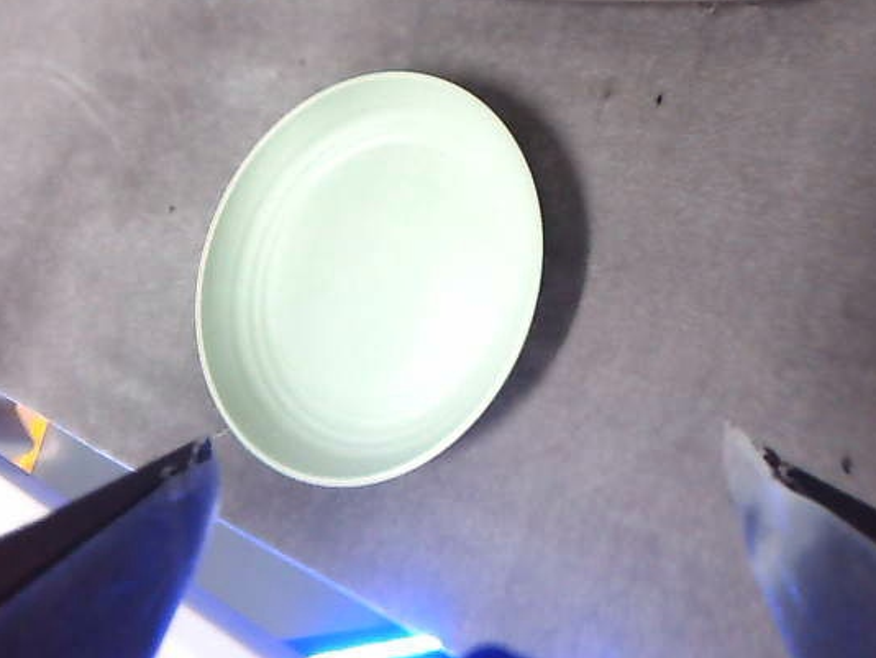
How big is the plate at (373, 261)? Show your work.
Actual size: about 19.5 cm
Opposite edges: (274, 468), (463, 89)
Apparent size = sqrt((463 - 274)^2 + (468 - 89)^2) = 424 px
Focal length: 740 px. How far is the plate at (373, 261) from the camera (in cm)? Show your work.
Distance from the camera = focal length * actual size / apparent size = 740 * 19.5 / 424 = 34.0 cm
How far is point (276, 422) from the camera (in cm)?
36.4
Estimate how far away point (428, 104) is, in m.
0.349
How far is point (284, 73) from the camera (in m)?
0.427
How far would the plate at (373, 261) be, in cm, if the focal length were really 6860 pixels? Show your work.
Distance from the camera = focal length * actual size / apparent size = 6860 * 19.5 / 424 = 315.5 cm
